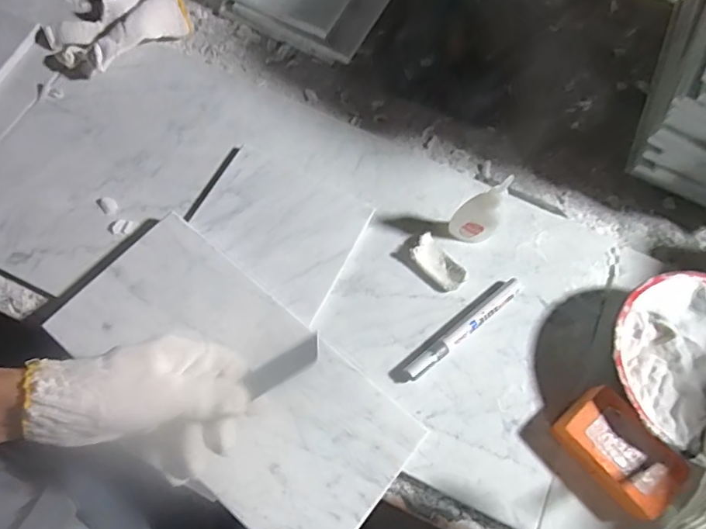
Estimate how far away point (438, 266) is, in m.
0.476
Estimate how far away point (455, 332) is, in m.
0.453
